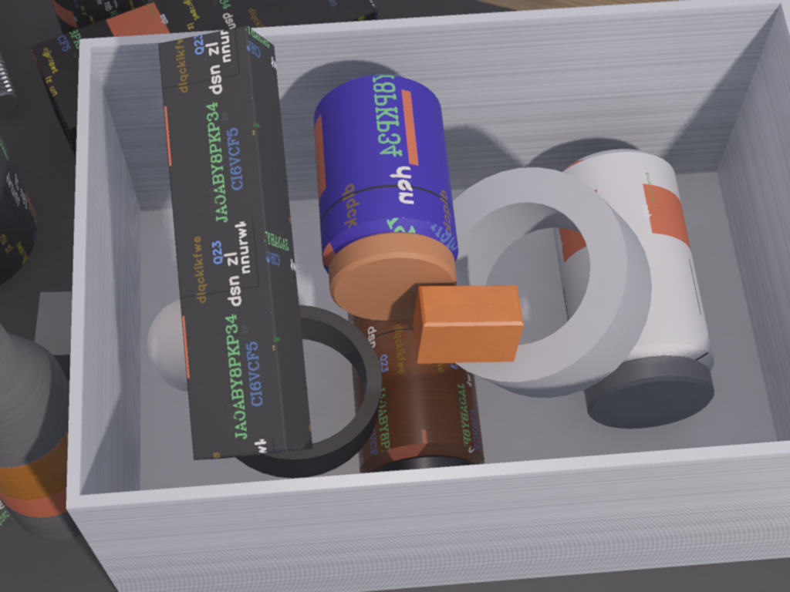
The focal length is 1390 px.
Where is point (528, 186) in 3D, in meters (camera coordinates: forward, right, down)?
(0.724, 0.069, -0.057)

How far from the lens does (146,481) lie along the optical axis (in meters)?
0.795

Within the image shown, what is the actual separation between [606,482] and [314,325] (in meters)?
0.194

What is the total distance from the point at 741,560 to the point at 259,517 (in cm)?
29.1

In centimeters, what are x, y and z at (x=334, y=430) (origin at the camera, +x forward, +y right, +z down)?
(81.0, -3.5, 7.8)

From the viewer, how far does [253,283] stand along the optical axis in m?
0.645

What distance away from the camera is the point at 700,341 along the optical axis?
76.3 cm

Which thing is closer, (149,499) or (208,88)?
(149,499)

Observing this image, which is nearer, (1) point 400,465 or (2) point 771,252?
(1) point 400,465

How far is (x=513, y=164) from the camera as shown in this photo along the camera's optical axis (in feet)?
2.840

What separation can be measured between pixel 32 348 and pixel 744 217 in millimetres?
429

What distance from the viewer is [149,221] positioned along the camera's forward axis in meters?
0.875

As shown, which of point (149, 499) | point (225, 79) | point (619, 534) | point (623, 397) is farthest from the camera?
point (623, 397)

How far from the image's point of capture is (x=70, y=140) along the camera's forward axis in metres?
0.861

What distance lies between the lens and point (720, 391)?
0.822 m

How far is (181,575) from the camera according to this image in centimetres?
71.4

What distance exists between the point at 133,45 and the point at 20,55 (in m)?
0.239
